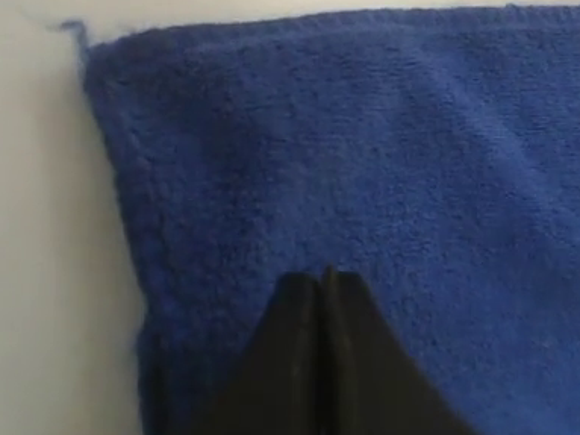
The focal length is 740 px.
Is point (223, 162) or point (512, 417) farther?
point (512, 417)

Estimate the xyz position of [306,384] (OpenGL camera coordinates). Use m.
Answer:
(0.002, -0.019, -0.087)

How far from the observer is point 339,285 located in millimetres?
111

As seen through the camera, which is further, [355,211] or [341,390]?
[355,211]

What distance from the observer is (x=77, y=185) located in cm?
13.6

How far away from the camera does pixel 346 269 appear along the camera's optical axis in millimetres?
150

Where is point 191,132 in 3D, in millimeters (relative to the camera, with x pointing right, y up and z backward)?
(-19, 16, -140)

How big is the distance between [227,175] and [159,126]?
0.051ft

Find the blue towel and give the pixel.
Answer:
(509, 179)

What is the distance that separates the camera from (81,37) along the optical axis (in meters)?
0.14

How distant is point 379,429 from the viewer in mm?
77

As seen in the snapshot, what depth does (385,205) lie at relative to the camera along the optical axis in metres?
0.16

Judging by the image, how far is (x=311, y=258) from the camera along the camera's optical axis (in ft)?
0.48

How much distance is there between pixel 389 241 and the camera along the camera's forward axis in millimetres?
157
